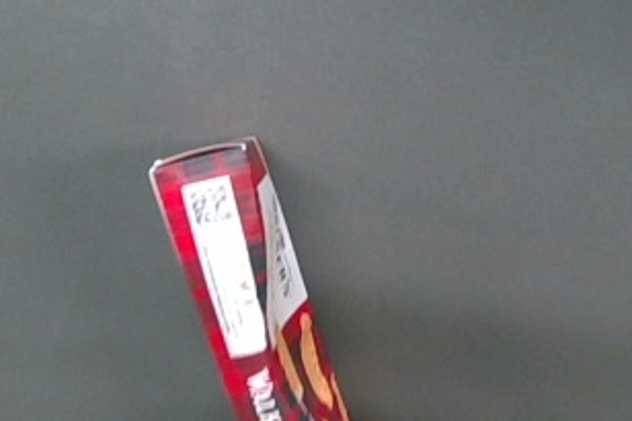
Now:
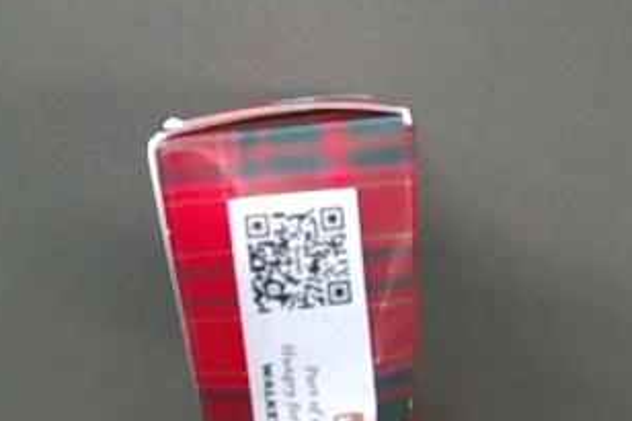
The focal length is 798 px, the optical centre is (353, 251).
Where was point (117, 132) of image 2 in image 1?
[126, 173]
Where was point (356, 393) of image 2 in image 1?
[235, 254]
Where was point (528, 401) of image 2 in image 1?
[367, 286]
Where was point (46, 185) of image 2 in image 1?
[93, 206]
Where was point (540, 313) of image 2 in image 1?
[364, 236]
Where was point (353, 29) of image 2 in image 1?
[239, 102]
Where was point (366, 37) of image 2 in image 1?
[246, 106]
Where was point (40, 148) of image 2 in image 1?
[87, 187]
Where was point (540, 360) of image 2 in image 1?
[369, 262]
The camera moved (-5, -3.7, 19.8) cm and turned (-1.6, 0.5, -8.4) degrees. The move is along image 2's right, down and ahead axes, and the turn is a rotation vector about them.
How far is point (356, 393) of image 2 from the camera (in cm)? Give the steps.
In image 1: (235, 254)
Lens distortion: small
With the camera's turn undone = (235, 254) rotated by (1.6, -0.5, 8.4) degrees = (230, 214)
Parallax in y = 214 − 393 = -179 px
Pixels from centre = 214 − 251 = -37 px
Depth = (focal length × move down − pixels from centre × move ahead) / parallax = (798 × (-3.7) − (-37) × 19.8) / (-179) = (-2952.6 − (-732.6)) / (-179) = -2220 / (-179) = 12.4 cm
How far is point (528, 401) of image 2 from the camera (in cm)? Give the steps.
In image 1: (367, 286)
Lens distortion: small
With the camera's turn undone = (367, 286) rotated by (1.6, -0.5, 8.4) degrees = (356, 265)
Parallax in x = 356 − 528 = -172 px
Pixels from centre = 356 − 353 = 3 px
Depth = (focal length × move right − pixels from centre × move ahead) / parallax = (798 × (-5) − 3 × 19.8) / (-172) = (-3990 − 59.4) / (-172) = -4049.4 / (-172) = 23.5 cm
